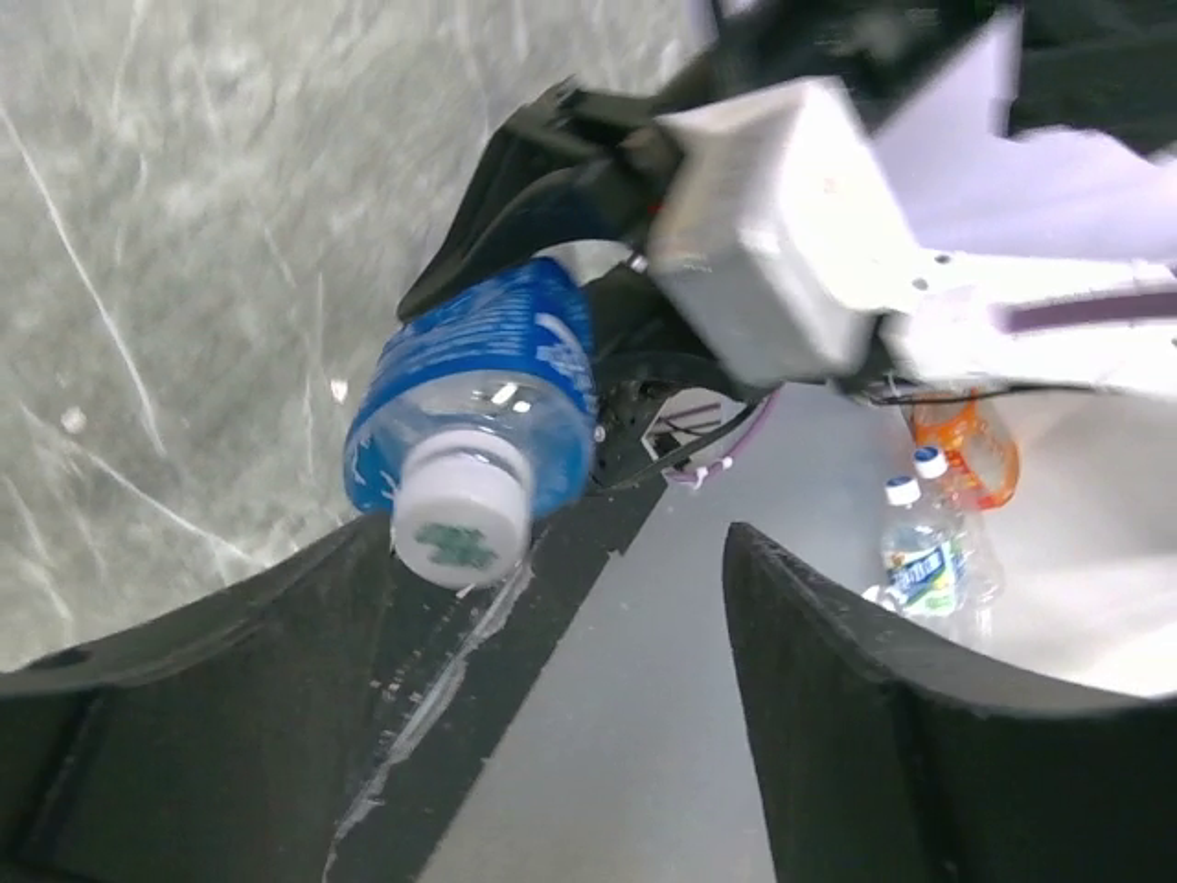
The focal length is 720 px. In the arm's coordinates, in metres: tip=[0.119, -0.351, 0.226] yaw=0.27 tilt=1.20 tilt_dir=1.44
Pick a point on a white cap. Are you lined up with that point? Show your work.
White cap: at (468, 482)
Where the gripper would land, going straight down: (515, 532)
Gap right in the picture ≈ -0.011 m
Gap up in the picture ≈ 0.010 m
Picture right, in the arm's axes = (cos(yaw), sin(yaw)) = (cos(0.27), sin(0.27)) = (0.964, 0.267)
Picture up, in the arm's axes = (-sin(yaw), cos(yaw)) = (-0.267, 0.964)
Move = gap right × picture right + gap up × picture up = -0.011 × (0.964, 0.267) + 0.010 × (-0.267, 0.964) = (-0.013, 0.007) m
New position = tip + move = (0.119, -0.351) + (-0.013, 0.007) = (0.106, -0.344) m
Length of the move = √((-0.013)² + 0.007²) = 0.015 m
Lined up (within 0.02 m)? 0.015 < 0.02, so yes
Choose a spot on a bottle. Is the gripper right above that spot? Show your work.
Bottle: at (468, 442)
Where the gripper would land, going straight down: (515, 532)
Gap right in the picture ≈ -0.007 m
Gap up in the picture ≈ 0.021 m
Picture right, in the arm's axes = (cos(yaw), sin(yaw)) = (cos(0.27), sin(0.27)) = (0.964, 0.267)
Picture up, in the arm's axes = (-sin(yaw), cos(yaw)) = (-0.267, 0.964)
Move = gap right × picture right + gap up × picture up = -0.007 × (0.964, 0.267) + 0.021 × (-0.267, 0.964) = (-0.012, 0.018) m
New position = tip + move = (0.119, -0.351) + (-0.012, 0.018) = (0.107, -0.333) m
Length of the move = √((-0.012)² + 0.018²) = 0.022 m
Lined up (within 0.02 m)? 0.022 ≥ 0.02, so no
